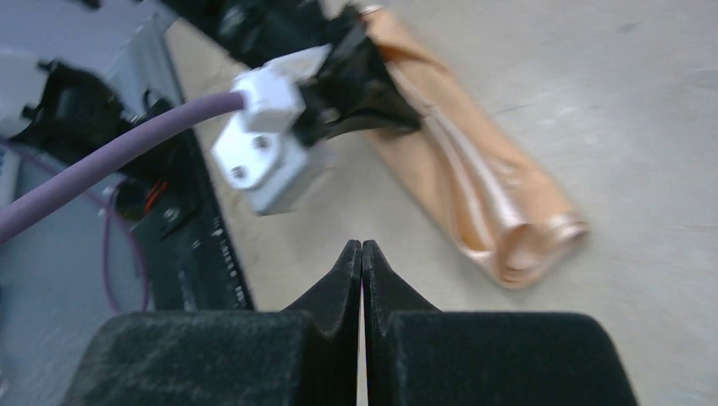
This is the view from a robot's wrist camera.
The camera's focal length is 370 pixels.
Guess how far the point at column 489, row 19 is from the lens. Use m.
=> 0.307 m.
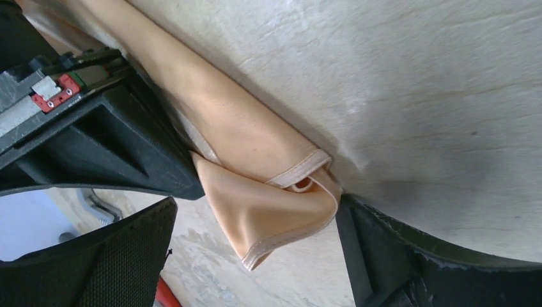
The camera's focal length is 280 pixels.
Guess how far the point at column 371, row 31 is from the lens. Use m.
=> 0.107 m.
